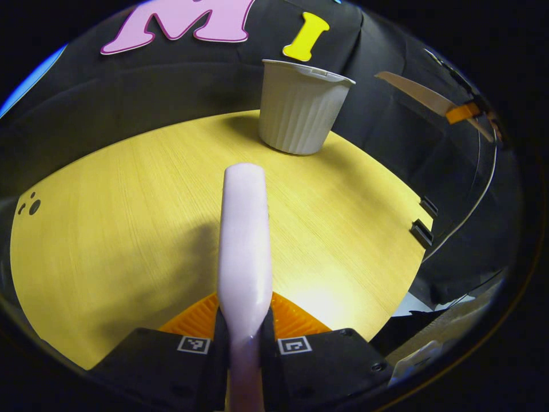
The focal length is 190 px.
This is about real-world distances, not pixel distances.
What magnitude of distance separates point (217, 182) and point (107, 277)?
0.27m

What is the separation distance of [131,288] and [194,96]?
50.4 cm

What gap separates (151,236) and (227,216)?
0.18 metres

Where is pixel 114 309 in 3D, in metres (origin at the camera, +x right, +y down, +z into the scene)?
(-0.201, 0.158, 0.131)

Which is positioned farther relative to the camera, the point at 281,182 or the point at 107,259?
the point at 281,182

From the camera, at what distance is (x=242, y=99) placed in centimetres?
48.6

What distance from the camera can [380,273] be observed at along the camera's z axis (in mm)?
276

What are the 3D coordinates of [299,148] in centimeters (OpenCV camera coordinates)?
(6.4, -15.7, 42.3)

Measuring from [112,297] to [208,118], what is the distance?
1.862 feet

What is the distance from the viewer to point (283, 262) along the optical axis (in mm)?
252

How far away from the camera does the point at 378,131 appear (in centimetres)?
56.3

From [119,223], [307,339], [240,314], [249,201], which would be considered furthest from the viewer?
[119,223]

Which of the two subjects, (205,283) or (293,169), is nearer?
(205,283)

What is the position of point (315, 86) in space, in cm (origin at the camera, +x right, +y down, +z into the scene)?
(8.9, -25.3, 27.0)

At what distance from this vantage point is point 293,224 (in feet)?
0.99

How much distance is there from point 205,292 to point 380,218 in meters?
0.39

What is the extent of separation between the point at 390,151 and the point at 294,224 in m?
0.62

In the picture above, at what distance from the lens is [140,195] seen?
0.26m

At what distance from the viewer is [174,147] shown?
36.2 cm

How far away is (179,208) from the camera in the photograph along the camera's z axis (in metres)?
0.27

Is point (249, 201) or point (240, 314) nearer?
point (240, 314)

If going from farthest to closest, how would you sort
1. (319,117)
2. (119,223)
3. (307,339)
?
(319,117), (119,223), (307,339)

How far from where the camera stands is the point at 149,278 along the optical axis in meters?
0.18
